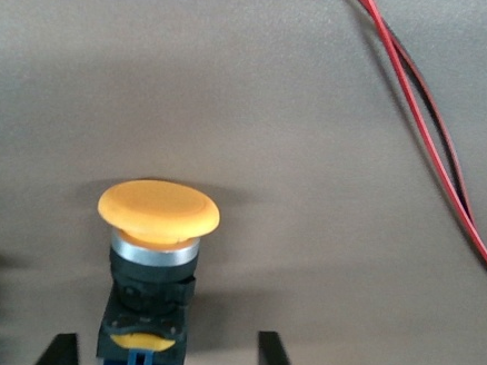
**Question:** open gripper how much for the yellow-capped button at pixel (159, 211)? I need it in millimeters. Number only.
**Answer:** 37

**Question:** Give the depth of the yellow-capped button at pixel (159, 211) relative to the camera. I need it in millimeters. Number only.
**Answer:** 132

